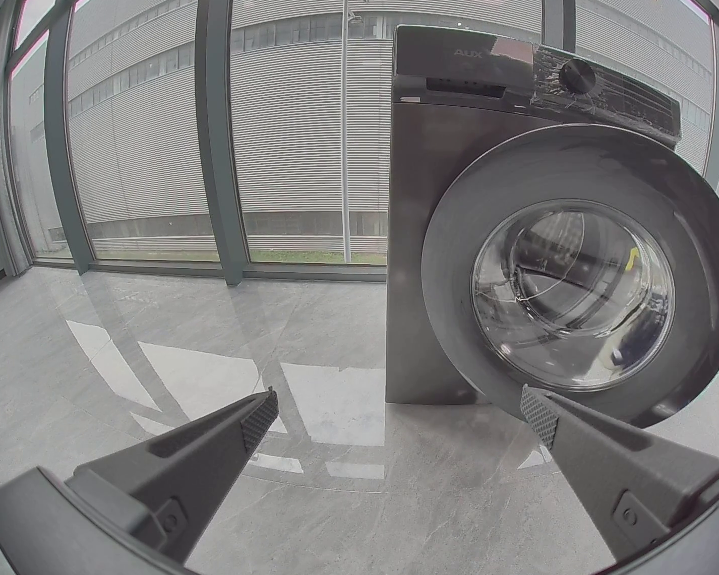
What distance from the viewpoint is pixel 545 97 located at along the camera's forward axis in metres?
0.272

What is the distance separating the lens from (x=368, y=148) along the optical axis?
3.408 ft

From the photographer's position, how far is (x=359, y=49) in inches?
32.32

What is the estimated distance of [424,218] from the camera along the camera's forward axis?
1.374 feet

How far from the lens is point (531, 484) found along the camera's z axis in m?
0.460

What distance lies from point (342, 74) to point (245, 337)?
112.0 centimetres

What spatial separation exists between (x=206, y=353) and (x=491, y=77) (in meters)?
1.115

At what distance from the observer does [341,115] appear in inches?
38.54

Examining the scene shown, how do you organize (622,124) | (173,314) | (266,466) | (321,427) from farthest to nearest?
(173,314) → (321,427) → (266,466) → (622,124)

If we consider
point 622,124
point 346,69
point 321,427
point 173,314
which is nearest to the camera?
point 622,124

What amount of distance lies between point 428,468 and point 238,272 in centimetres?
121.0

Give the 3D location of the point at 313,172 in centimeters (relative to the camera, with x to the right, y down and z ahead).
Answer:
(-21.9, -51.6, 112.5)

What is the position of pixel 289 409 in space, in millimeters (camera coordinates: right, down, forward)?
(-203, 346, 713)

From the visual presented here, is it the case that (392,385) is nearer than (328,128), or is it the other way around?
(392,385)

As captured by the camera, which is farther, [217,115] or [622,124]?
[217,115]

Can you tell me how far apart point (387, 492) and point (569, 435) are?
2.008 ft

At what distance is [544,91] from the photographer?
268mm

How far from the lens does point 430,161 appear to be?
1.210ft

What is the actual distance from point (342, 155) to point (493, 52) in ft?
2.910

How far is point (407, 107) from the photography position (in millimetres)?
330

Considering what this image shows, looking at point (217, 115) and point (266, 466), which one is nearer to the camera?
point (266, 466)

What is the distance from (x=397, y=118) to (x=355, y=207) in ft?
2.812

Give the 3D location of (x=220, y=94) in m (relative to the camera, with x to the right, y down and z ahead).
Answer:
(-0.643, -0.821, 0.922)
